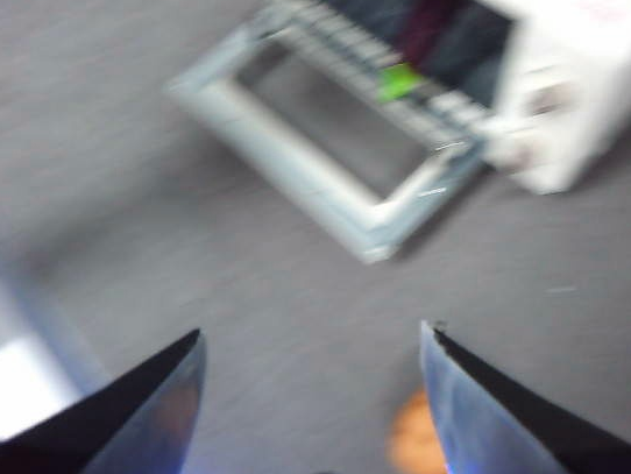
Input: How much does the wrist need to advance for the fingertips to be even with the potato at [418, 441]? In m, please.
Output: 0.191
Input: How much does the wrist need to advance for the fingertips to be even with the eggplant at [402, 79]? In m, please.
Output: 0.416
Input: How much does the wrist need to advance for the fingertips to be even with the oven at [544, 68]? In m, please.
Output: 0.259
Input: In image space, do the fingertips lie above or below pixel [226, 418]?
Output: Above.
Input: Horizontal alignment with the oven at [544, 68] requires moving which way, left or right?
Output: right
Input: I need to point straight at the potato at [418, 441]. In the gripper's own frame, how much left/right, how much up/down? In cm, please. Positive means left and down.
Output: [-7.3, 20.5]
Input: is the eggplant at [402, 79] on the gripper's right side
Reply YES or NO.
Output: YES.
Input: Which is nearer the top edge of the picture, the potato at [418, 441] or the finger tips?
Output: The finger tips.
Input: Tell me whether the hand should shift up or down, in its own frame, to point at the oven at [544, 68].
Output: up
